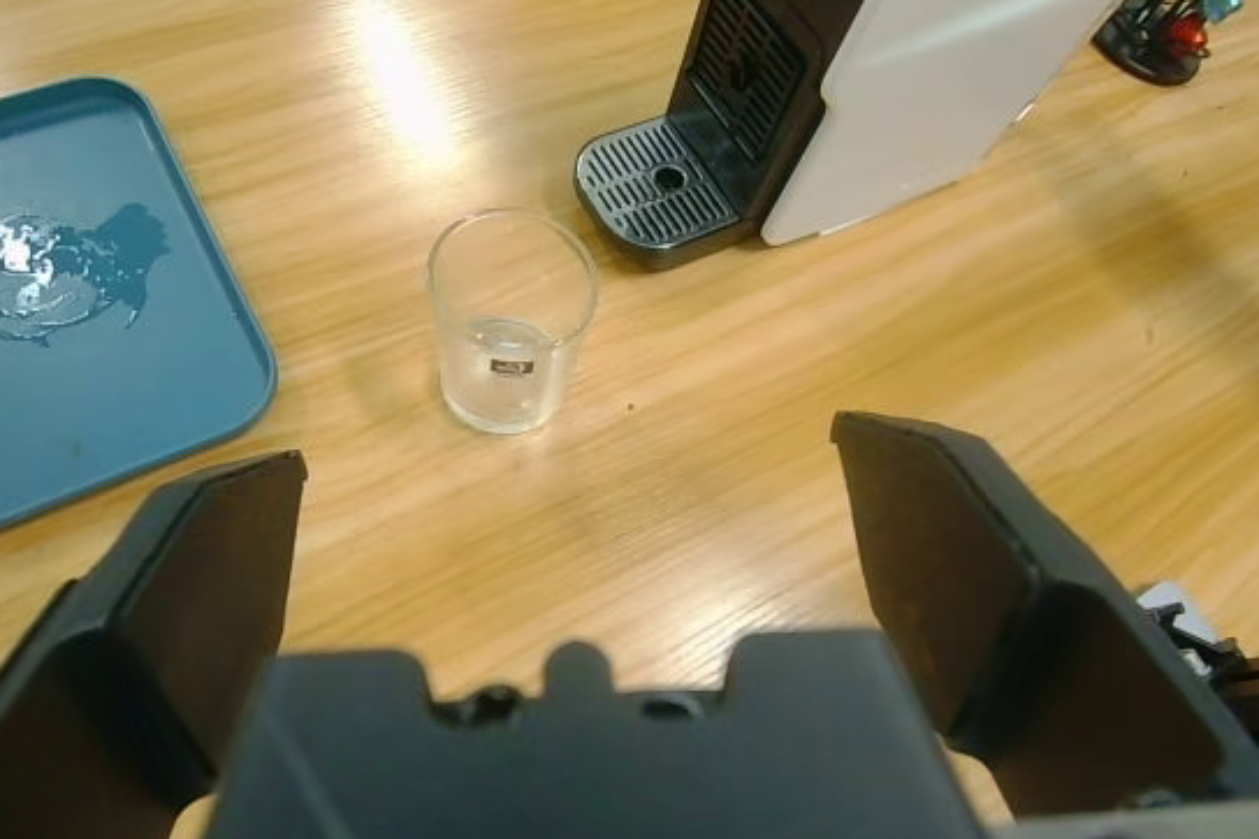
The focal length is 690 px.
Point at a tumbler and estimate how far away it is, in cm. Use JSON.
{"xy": [511, 320], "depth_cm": 37.1}
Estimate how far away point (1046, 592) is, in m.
0.072
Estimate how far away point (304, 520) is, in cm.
32.0
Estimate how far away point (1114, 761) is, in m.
0.067
